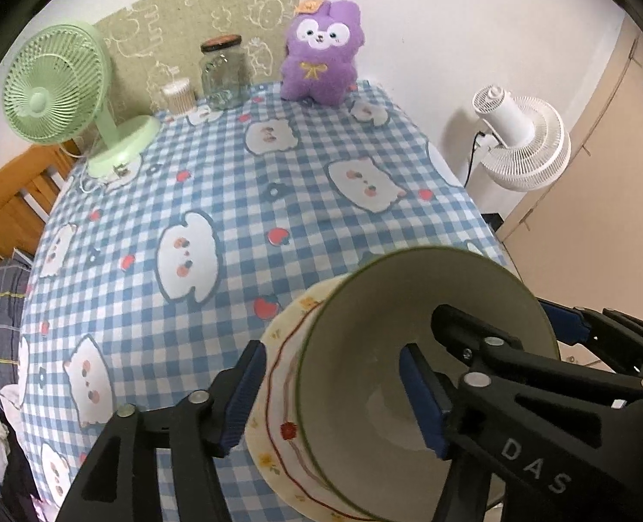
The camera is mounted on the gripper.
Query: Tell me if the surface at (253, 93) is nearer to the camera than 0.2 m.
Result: No.
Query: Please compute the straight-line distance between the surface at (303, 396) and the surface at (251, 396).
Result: 0.021 m.
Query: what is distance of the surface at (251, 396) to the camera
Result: 0.090 m.
